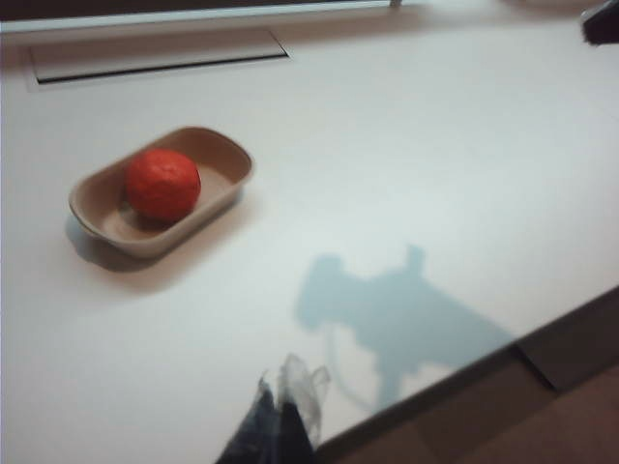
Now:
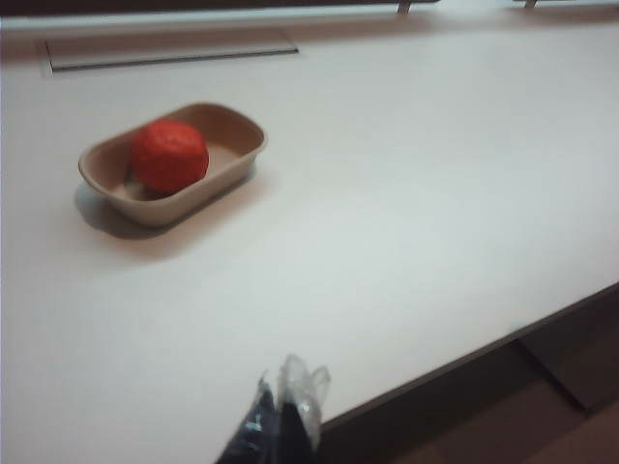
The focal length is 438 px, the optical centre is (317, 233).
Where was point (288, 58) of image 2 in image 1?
[278, 64]
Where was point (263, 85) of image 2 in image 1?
[252, 96]
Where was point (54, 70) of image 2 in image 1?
[40, 82]
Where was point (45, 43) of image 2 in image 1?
[29, 50]
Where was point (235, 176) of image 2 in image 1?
[225, 204]
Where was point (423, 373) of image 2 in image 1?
[398, 405]
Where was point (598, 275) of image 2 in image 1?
[567, 301]
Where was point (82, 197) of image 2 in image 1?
[74, 228]
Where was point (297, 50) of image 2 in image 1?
[287, 54]
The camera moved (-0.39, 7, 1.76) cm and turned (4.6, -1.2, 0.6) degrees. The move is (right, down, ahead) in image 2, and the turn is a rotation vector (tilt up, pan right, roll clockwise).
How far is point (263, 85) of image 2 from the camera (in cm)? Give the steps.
Match in image 1: (252, 96)
Lens distortion: small
Corrected for the turn = (252, 96) rotated by (-4.6, 1.2, -0.6) degrees = (261, 135)
Disparity in y = 135 − 85 = 50 px
Pixels from centre = 135 − 233 = -98 px
Depth = (focal length × move down − pixels from centre × move ahead) ÷ disparity = (438 × 7 − (-98) × 1.76) ÷ 50 = (3066 − (-172.48)) ÷ 50 = 3238.48 ÷ 50 = 64.8 cm
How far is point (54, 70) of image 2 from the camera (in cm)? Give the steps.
Match in image 1: (40, 82)
Lens distortion: small
Corrected for the turn = (40, 82) rotated by (-4.6, 1.2, -0.6) degrees = (58, 125)
Disparity in y = 125 − 70 = 55 px
Pixels from centre = 125 − 233 = -108 px
Depth = (focal length × move down − pixels from centre × move ahead) ÷ disparity = (438 × 7 − (-108) × 1.76) ÷ 55 = (3066 − (-190.08)) ÷ 55 = 3256.08 ÷ 55 = 59.2 cm
